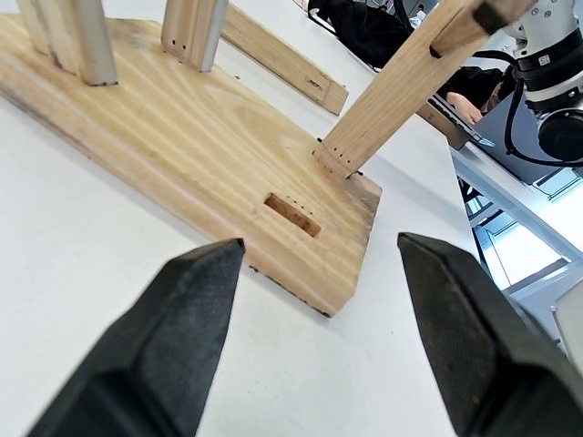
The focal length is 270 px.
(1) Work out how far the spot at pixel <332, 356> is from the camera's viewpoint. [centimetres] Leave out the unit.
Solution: 14.8
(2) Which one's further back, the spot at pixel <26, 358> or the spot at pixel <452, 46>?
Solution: spot at pixel <452, 46>
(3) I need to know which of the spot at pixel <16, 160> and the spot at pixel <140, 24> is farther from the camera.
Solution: spot at pixel <140, 24>
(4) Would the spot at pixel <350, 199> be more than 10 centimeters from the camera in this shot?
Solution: Yes.
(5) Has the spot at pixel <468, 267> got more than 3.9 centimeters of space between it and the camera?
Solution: Yes.
